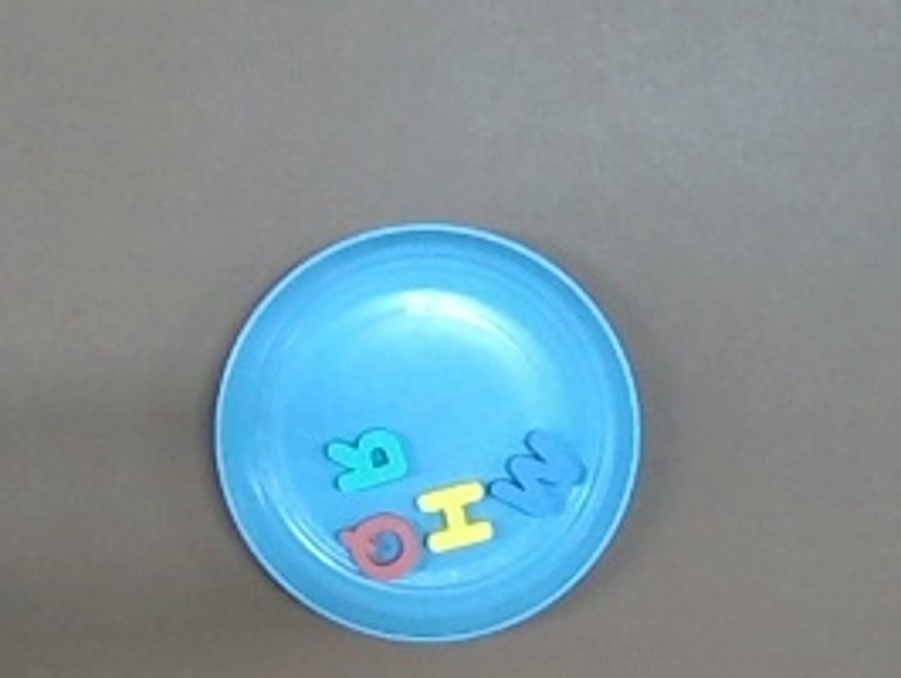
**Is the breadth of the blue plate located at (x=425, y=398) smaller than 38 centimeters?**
Yes.

